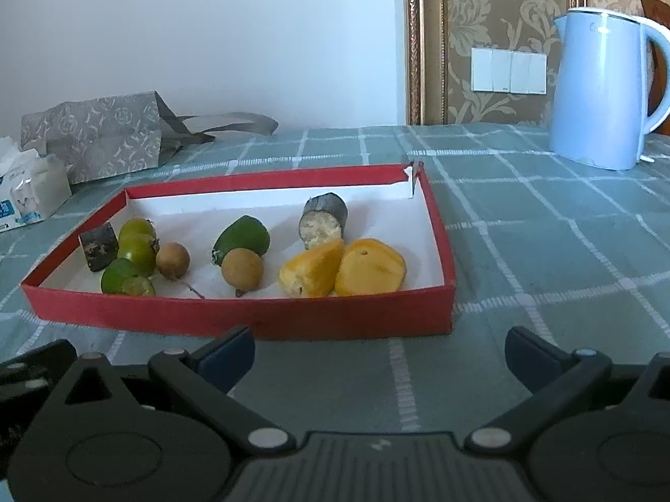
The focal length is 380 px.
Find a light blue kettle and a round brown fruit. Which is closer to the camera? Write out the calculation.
Light blue kettle: pixel (601, 123), depth ≈ 45.9 cm
Round brown fruit: pixel (242, 268), depth ≈ 24.3 cm
Compare the depths: 24.3 < 45.9
Answer: round brown fruit
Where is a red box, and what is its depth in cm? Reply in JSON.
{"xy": [415, 312], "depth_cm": 20.1}
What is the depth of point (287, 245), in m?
0.300
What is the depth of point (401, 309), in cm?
19.9
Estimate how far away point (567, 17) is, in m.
0.444
